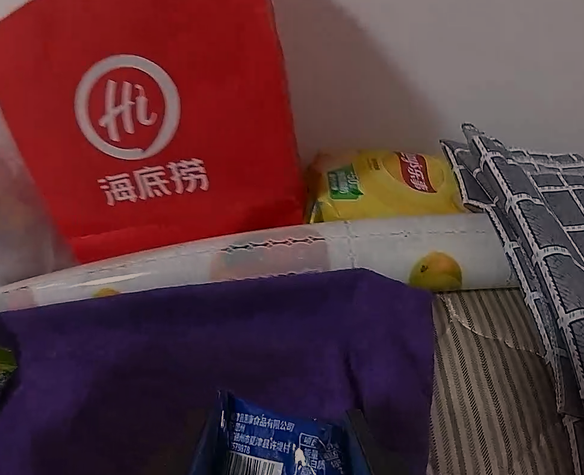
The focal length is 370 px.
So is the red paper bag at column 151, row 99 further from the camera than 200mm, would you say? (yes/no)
yes
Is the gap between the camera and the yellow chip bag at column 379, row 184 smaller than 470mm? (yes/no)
yes
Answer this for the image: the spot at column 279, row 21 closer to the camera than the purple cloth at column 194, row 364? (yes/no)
no
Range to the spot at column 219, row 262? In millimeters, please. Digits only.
254
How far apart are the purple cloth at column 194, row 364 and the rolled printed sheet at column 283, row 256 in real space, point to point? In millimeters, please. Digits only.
94
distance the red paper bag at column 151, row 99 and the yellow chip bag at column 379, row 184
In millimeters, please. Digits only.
194
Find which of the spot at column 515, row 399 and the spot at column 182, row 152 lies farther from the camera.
spot at column 182, row 152
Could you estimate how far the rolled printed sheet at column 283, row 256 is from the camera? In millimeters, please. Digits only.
252
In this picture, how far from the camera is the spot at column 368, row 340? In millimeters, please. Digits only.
208
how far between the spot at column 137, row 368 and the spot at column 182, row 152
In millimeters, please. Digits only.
157
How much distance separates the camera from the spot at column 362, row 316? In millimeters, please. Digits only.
221
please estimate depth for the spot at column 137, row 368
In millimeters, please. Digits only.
232
